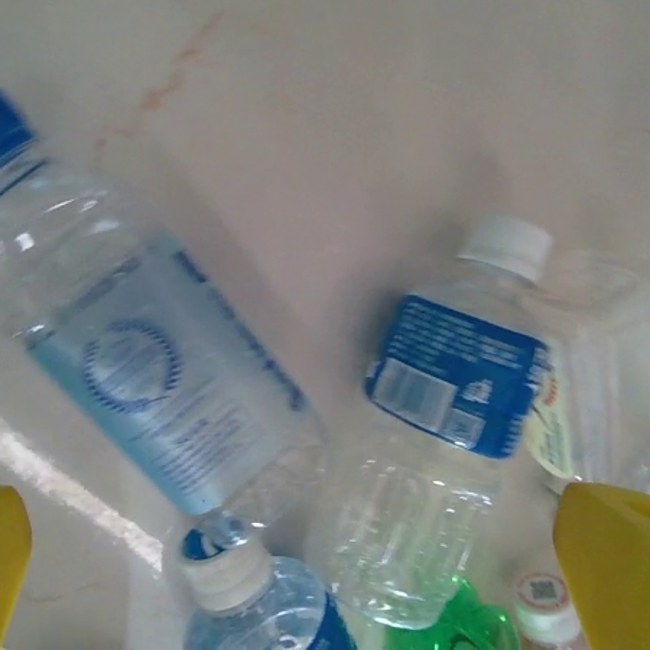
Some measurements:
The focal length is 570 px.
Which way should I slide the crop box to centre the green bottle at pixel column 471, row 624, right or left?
right
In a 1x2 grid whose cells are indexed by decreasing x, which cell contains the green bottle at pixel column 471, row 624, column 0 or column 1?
column 0
